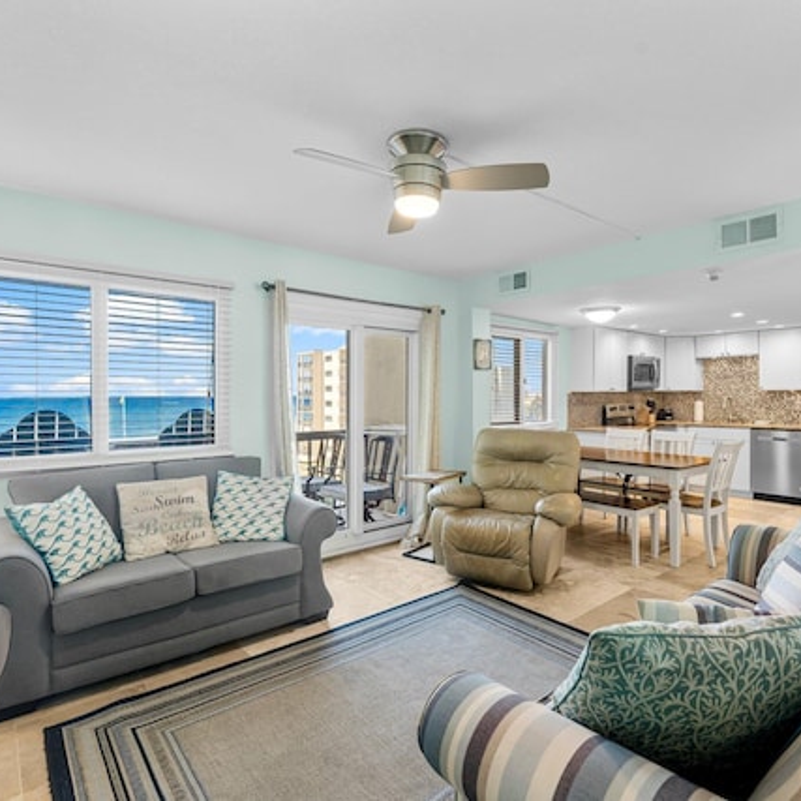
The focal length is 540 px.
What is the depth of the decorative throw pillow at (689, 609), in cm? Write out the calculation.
Edge pixels: (637, 608), (753, 616)
Physical size ≈ 36.0 cm
Apparent size = √((753 − 637)² + (616 − 608)²) = 116 px
Distance from the camera = focal length × physical size ÷ apparent size = 540 × 36.0 ÷ 116 = 167.6 cm
